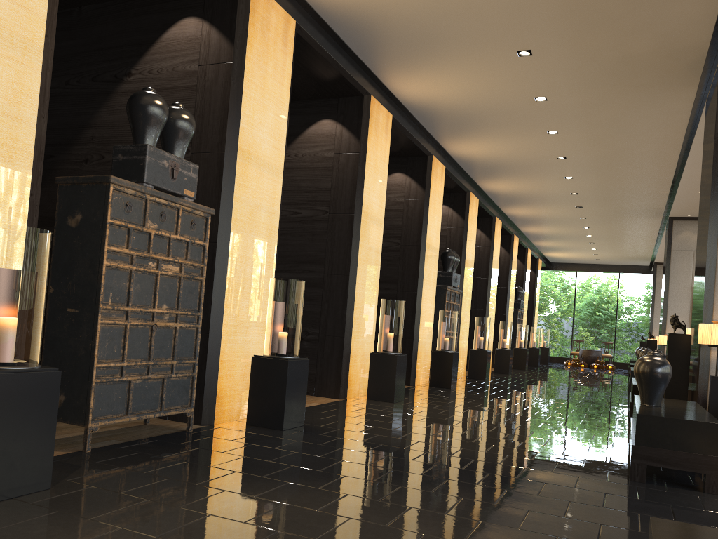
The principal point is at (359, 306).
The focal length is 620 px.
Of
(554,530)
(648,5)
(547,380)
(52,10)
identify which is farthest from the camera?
(547,380)

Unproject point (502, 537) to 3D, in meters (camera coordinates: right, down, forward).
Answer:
(0.73, 1.18, 3.17)

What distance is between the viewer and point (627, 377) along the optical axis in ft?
63.7

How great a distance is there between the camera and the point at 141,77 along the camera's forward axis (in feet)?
20.1

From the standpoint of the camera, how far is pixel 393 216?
11326mm

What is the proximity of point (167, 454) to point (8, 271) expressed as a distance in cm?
179

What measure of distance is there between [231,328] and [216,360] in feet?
1.13

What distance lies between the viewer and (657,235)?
61.4 ft

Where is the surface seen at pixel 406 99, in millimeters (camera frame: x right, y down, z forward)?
(700, -3057, 9174)

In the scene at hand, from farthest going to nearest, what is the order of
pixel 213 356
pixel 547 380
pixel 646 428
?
pixel 547 380, pixel 213 356, pixel 646 428

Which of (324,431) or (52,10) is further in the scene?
(324,431)

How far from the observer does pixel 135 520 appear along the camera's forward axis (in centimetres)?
300

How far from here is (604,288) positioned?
30.3 meters

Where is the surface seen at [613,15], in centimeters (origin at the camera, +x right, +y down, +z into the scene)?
(262, -298, 637)

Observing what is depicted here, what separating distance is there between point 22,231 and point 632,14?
607cm

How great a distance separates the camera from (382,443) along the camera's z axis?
5435 mm

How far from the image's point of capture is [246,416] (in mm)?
6191

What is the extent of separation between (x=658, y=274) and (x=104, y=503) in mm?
23586

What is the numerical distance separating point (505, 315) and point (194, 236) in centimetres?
1514

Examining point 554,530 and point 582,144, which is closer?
point 554,530

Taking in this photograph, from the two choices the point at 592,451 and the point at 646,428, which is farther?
the point at 592,451

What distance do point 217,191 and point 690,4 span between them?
16.1 ft

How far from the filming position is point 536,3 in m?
6.25
